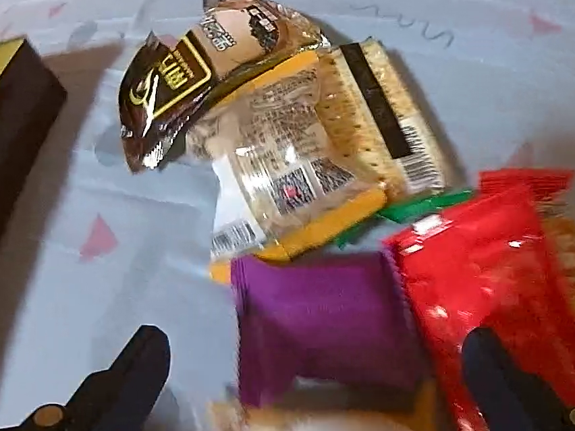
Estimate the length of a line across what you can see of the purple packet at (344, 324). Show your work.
True span ≈ 5.9 cm
Endpoints: (239, 332), (413, 320)
Span in pixels = sqrt((413 - 239)^2 + (332 - 320)^2) = 174 px
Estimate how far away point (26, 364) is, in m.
0.158
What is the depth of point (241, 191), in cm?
14.7
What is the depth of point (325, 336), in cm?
12.5
